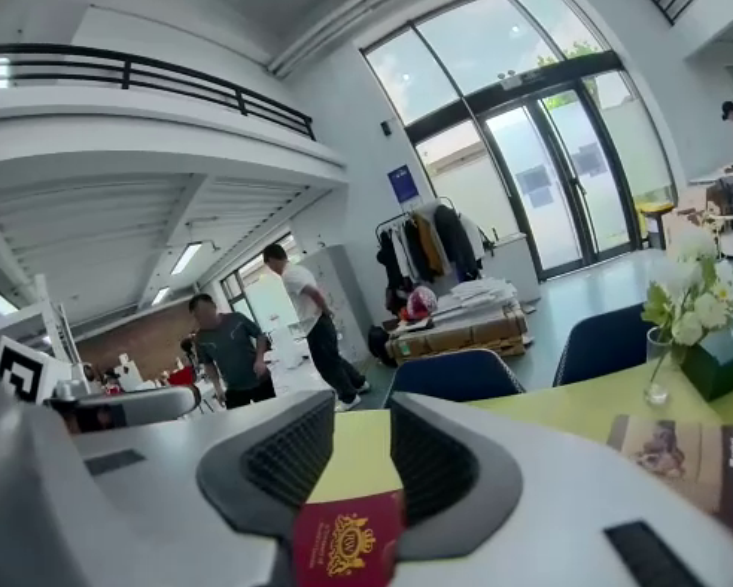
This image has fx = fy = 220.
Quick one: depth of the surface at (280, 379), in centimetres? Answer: 384.0 cm.
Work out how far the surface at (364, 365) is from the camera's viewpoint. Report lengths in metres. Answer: Looks like 2.939 m.
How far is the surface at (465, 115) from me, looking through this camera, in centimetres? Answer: Depth: 234.2 cm.
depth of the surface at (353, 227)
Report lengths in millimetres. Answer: It's roughly 3233 mm from the lens.
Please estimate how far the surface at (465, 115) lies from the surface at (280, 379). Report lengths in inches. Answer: I'd say 201.2 in.
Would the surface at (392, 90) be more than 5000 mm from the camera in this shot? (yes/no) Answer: no
